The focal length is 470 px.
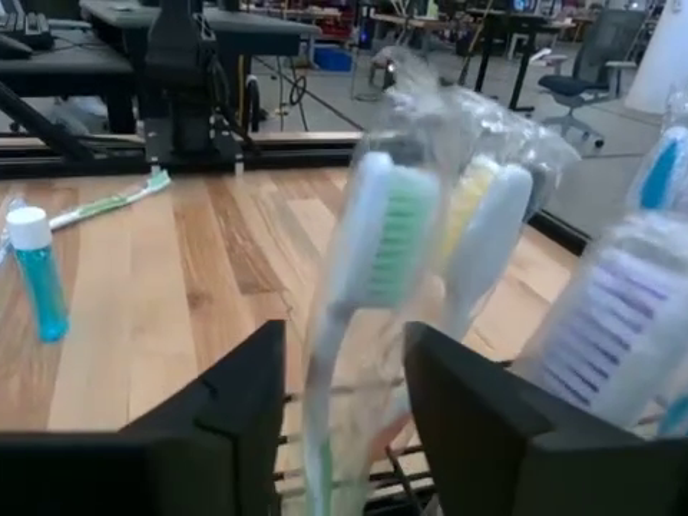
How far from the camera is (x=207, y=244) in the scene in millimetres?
453

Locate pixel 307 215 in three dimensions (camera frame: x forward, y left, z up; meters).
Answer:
(0.535, 0.043, 0.049)

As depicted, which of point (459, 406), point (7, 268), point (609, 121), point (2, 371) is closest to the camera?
point (459, 406)

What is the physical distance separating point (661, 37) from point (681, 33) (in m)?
0.164

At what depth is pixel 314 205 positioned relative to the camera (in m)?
0.561

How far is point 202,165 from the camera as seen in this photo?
1.973 ft

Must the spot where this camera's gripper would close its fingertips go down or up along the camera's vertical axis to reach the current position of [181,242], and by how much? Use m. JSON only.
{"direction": "up", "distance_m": 0.034}

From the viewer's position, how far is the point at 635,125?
5.386m

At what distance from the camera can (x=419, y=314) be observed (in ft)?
0.383

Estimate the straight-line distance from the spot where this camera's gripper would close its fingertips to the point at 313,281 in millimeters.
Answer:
308

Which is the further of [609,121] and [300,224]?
[609,121]

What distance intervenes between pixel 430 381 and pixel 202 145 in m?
0.583

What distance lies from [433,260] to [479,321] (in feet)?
0.993

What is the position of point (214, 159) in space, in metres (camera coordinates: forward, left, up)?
(0.607, 0.174, 0.131)

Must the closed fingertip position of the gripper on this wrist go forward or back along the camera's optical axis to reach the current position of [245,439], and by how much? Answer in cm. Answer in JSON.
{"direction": "back", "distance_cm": 4.5}

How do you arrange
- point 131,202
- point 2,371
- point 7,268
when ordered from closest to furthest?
point 2,371 → point 7,268 → point 131,202

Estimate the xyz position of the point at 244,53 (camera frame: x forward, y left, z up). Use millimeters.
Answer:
(1058, 232, 473)

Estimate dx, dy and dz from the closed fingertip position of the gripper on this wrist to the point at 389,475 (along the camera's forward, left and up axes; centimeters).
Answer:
(14.7, -2.4, -10.0)

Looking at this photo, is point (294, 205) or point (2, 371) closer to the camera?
point (2, 371)

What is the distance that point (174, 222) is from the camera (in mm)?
484

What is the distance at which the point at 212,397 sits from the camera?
6.7cm

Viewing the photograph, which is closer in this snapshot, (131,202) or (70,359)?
(70,359)

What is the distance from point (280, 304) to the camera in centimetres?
38.3

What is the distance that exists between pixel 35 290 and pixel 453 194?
0.296 metres

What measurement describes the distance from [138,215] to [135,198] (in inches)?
1.70

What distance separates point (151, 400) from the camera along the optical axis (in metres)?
0.279
